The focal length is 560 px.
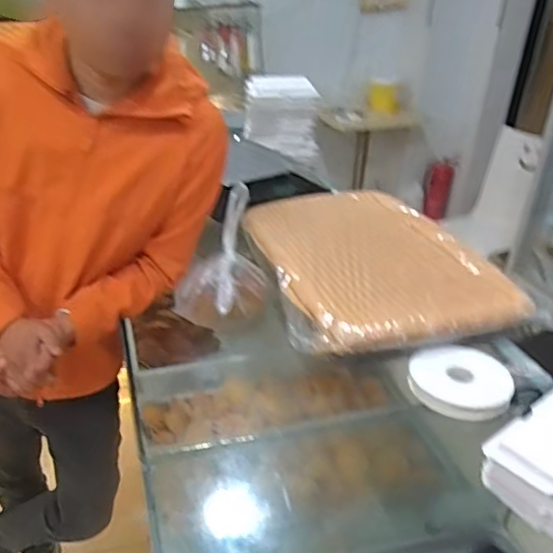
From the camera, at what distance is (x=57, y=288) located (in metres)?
0.932

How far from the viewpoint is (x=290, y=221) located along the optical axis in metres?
1.246

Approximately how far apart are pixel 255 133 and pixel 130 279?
34.38 inches

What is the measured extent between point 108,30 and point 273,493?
0.822 m

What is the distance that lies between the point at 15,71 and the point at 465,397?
0.845 m

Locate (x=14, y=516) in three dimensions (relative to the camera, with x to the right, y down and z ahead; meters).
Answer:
(-0.718, 0.653, 1.417)

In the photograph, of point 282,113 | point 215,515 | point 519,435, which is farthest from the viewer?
point 282,113

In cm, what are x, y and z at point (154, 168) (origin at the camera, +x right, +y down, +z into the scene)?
(-20.5, -17.7, 93.8)

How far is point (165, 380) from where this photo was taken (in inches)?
53.04

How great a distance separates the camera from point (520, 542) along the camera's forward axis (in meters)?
0.963

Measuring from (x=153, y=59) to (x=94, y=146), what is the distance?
16.1cm

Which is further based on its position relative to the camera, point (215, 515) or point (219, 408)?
point (219, 408)

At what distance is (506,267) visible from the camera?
100.54 inches

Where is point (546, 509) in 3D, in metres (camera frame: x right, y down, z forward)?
(0.301, 0.263, 0.631)

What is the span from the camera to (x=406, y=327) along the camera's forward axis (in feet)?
2.982

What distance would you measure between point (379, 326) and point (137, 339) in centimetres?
73.3

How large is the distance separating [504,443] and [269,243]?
2.022 ft

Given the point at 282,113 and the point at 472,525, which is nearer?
the point at 472,525

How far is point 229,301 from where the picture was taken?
2.974 feet

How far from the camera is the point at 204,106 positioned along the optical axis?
3.124 feet

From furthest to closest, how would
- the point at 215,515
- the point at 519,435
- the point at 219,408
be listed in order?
the point at 219,408 → the point at 215,515 → the point at 519,435

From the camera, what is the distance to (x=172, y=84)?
91.8cm

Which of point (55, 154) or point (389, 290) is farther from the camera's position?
point (389, 290)
